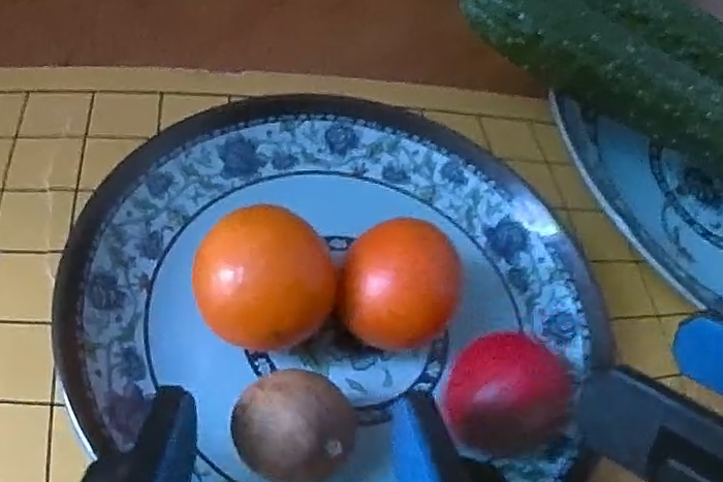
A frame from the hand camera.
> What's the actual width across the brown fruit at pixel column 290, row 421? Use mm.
25 mm
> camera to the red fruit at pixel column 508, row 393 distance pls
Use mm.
132 mm
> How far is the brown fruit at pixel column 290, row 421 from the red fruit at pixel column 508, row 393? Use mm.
49 mm
